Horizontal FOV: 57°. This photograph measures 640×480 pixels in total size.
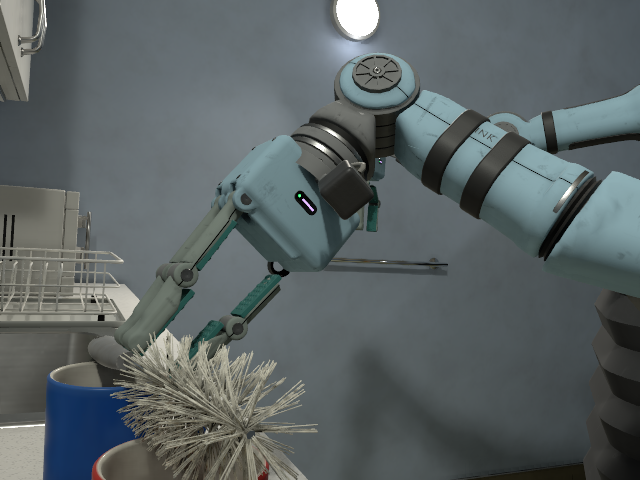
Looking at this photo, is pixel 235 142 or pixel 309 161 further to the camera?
pixel 235 142

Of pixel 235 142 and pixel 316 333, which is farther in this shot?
pixel 316 333

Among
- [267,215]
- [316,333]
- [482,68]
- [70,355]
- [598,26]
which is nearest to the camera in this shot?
[267,215]

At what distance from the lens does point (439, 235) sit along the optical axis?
2.420 metres

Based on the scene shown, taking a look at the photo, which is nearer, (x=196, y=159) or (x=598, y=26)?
(x=196, y=159)

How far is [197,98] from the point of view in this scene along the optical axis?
2000 mm

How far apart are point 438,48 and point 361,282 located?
1.000 meters

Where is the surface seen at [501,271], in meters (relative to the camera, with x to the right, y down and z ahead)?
(0.790, 0.137, 2.557)

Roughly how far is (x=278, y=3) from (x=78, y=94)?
0.768m

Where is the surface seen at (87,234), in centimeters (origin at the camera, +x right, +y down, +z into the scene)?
(-68.3, -1.6, 172.5)

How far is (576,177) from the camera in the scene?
1.193 feet

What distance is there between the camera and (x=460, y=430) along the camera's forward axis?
2500 mm

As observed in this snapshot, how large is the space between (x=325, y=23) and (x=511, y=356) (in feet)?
5.285

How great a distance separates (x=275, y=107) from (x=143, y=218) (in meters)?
0.611

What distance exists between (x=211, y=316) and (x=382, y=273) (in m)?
0.694

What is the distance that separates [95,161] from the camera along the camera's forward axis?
6.159 feet

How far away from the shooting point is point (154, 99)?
194.4 centimetres

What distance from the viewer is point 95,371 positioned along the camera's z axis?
0.453 meters

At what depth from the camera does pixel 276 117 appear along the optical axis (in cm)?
211.7

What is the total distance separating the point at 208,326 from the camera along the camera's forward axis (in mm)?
378

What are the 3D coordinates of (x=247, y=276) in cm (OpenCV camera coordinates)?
(-25.8, 13.0, 209.5)

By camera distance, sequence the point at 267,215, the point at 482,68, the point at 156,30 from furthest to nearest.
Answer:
1. the point at 482,68
2. the point at 156,30
3. the point at 267,215

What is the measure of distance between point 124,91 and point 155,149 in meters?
0.206
